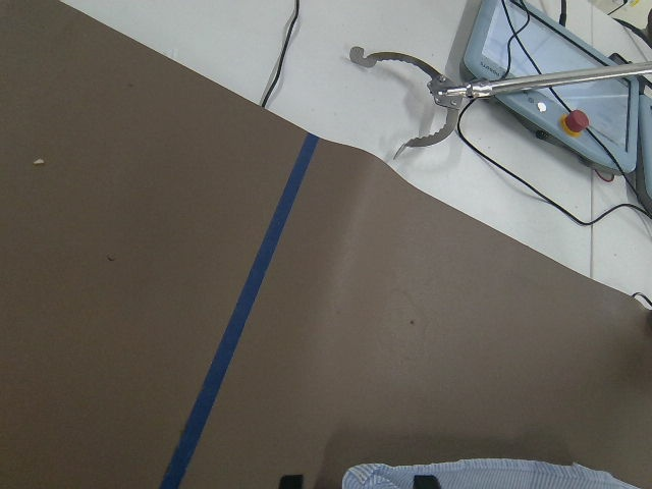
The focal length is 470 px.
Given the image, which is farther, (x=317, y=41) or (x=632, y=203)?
(x=632, y=203)

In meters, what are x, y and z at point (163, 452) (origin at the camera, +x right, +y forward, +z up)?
(-0.089, 0.258, -0.112)

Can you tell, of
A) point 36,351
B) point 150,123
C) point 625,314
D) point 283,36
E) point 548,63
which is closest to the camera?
point 36,351

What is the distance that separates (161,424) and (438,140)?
1.371 feet

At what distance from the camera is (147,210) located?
1.001ft

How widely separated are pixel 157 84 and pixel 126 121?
4.0cm

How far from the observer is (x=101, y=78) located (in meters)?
0.33

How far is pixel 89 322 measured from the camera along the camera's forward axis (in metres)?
0.27

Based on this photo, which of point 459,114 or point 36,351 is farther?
point 459,114

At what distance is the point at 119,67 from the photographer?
1.101 feet

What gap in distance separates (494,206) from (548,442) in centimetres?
30.0

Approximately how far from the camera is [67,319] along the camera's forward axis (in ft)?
0.87

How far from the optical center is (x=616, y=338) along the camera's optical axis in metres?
0.42

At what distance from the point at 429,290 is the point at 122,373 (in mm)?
221

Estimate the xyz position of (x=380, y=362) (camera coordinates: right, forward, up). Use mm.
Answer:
(37, 328, -79)

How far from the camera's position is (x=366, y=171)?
0.38 m

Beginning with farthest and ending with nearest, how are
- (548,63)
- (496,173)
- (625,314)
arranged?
(548,63) → (496,173) → (625,314)

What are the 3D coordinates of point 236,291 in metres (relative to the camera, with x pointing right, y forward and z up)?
(-0.058, 0.307, -0.029)

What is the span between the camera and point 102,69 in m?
0.33

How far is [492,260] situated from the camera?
1.320 feet

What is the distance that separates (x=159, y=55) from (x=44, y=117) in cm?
9.6

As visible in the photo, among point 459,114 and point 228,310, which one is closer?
point 228,310

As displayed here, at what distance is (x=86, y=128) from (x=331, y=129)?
0.904 ft
